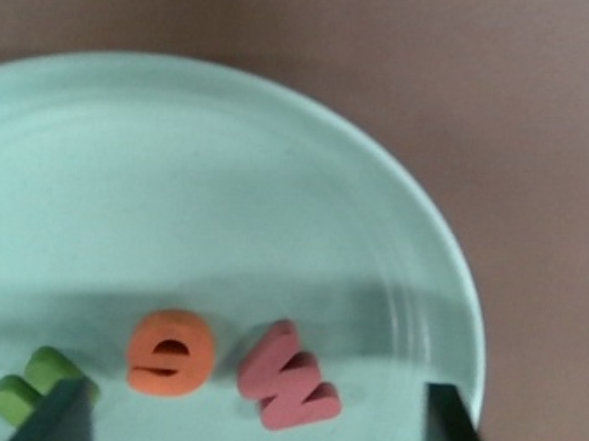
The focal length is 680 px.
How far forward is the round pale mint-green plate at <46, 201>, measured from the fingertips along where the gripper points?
2.9 centimetres.
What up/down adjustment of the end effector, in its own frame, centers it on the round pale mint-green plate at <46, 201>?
Up 4.6 centimetres.
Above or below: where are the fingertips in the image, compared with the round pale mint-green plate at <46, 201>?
Below.
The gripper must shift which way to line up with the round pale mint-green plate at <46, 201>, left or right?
Left.
